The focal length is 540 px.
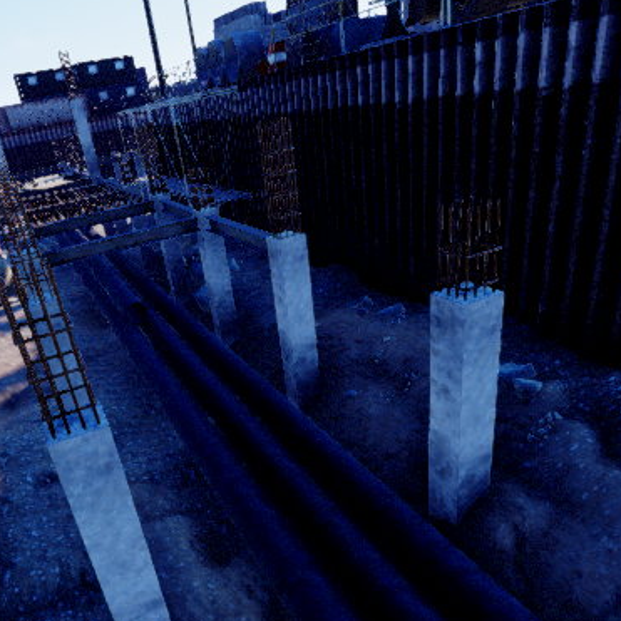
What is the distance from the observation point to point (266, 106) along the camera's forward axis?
19.9m

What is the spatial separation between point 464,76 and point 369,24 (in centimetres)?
693

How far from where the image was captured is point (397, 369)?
12143mm

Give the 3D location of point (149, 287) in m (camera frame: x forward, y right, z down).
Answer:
(19.01, -5.87, -0.81)

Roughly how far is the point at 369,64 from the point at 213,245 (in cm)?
598

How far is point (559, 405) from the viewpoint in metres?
9.48

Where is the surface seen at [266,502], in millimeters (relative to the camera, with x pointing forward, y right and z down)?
(7857, -673, 2948)

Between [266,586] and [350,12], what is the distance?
16301mm

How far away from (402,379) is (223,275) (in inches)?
261

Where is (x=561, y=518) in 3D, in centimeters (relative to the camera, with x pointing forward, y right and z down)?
(782, 348, 297)

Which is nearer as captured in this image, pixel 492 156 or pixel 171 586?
pixel 171 586

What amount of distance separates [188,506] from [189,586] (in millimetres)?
2722

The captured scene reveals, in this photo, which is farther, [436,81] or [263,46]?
[263,46]

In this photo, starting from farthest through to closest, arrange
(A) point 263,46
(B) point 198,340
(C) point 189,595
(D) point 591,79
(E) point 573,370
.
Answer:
(A) point 263,46 → (B) point 198,340 → (E) point 573,370 → (D) point 591,79 → (C) point 189,595

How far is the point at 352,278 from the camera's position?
17326mm

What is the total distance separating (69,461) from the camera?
15.8 feet

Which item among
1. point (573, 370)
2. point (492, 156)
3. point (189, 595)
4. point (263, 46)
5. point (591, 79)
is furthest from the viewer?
point (263, 46)

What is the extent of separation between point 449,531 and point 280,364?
7330 mm

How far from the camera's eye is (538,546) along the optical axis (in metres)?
7.59

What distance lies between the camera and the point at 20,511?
9.47m

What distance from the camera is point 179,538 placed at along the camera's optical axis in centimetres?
904

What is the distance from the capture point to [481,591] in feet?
20.2

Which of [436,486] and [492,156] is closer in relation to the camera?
[436,486]
